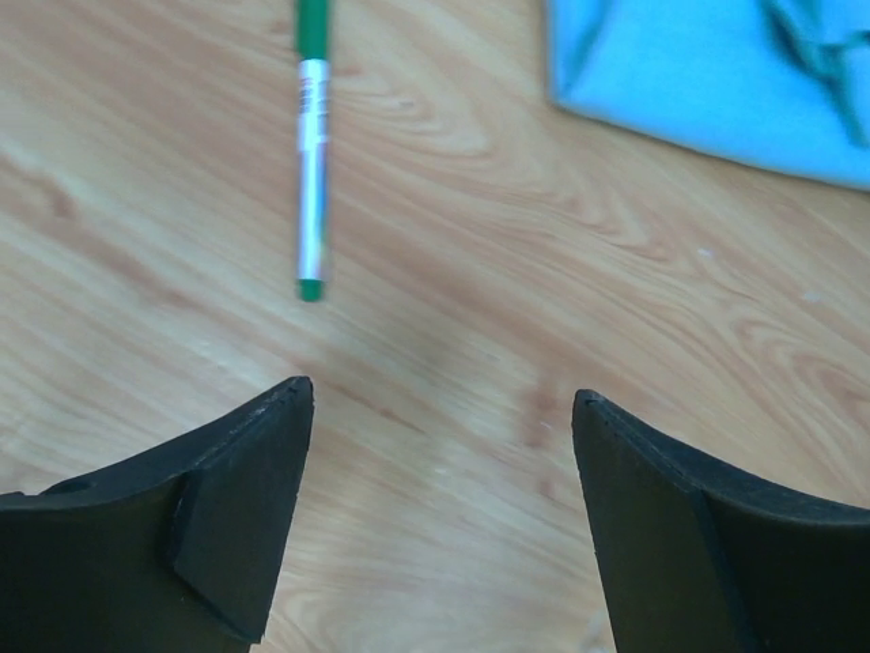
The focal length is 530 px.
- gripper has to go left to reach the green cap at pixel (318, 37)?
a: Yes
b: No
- a
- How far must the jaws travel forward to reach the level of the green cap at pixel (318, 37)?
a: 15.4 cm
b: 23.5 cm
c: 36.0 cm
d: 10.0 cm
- a
